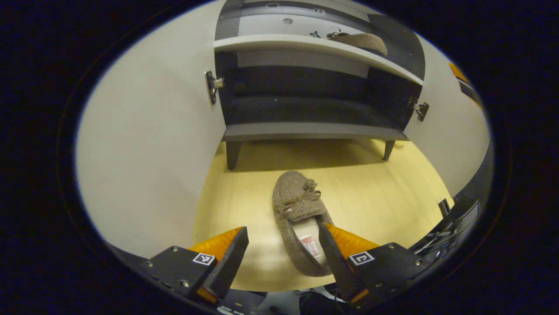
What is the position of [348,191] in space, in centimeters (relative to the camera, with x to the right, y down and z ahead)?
(15.3, 8.1, 27.5)

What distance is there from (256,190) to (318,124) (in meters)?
0.20

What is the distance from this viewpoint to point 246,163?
340mm

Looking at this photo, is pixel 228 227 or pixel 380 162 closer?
pixel 228 227

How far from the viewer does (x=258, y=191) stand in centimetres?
28.1

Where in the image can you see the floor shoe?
[298, 218]

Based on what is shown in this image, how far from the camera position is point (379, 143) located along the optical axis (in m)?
0.41

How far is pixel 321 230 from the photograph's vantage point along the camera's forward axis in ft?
0.44

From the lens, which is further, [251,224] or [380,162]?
[380,162]

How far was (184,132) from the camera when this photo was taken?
119 millimetres

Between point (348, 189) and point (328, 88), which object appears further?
point (328, 88)

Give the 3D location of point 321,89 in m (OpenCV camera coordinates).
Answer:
(0.136, -0.257, 0.393)

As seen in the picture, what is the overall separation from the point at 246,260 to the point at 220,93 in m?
0.34

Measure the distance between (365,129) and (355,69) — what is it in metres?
0.27

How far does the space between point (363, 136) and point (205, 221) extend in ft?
1.23

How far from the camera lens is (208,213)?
9.30 inches

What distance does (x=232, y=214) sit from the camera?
238mm

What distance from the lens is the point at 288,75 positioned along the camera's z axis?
0.35 meters
